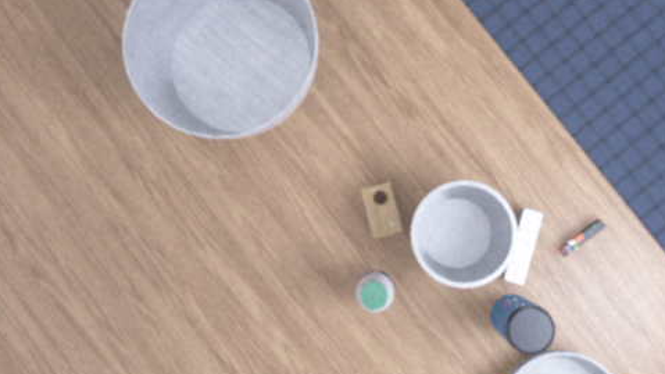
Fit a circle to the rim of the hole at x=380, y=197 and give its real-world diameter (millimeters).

18

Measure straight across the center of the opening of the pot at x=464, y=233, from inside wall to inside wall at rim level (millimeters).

109

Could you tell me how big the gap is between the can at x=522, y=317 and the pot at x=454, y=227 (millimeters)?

36

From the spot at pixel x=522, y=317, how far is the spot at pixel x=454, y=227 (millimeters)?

173

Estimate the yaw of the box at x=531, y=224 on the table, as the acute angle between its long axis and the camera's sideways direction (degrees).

73

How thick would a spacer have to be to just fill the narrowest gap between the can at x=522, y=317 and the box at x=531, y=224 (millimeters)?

14

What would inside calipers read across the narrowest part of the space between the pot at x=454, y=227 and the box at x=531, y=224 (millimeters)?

17

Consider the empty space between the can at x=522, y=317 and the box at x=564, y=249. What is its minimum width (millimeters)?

70

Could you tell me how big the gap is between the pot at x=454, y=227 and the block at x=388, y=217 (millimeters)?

15

